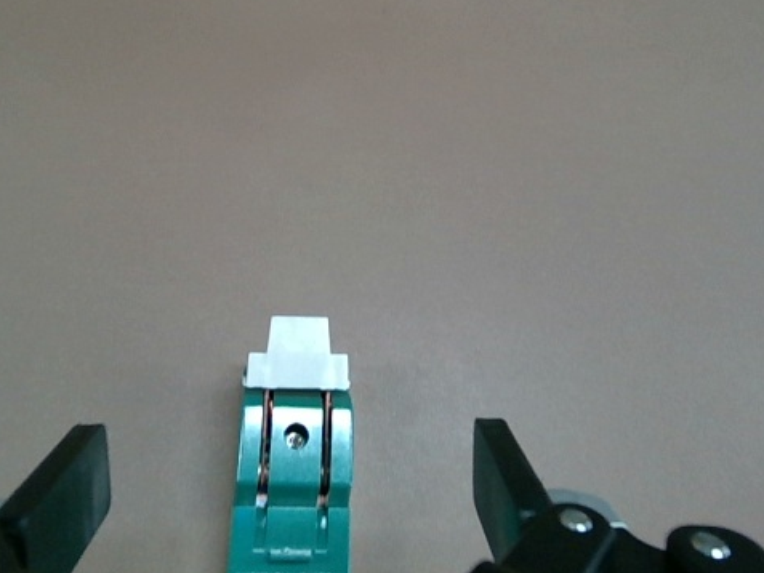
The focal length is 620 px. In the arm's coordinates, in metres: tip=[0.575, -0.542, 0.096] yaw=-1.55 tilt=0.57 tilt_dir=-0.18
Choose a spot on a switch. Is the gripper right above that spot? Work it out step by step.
Switch: at (297, 469)
Where the gripper would land: (284, 452)
Error right in the picture ≈ 0.005 m
Error up in the picture ≈ -0.005 m
Picture right, in the arm's axes = (cos(yaw), sin(yaw)) = (cos(-1.55), sin(-1.55)) = (0.021, -1.000)
Picture up, in the arm's axes = (-sin(yaw), cos(yaw)) = (1.000, 0.021)
Move = error right × picture right + error up × picture up = 0.005 × (0.021, -1.000) + (-0.005) × (1.000, 0.021) = (-0.005, -0.005) m
Target = tip + move = (0.575, -0.542) + (-0.005, -0.005) = (0.570, -0.547) m
Distance to move = √((-0.005)² + (-0.005)²) = 0.007 m
Lined up (within 0.02 m)? 0.007 < 0.02, so yes
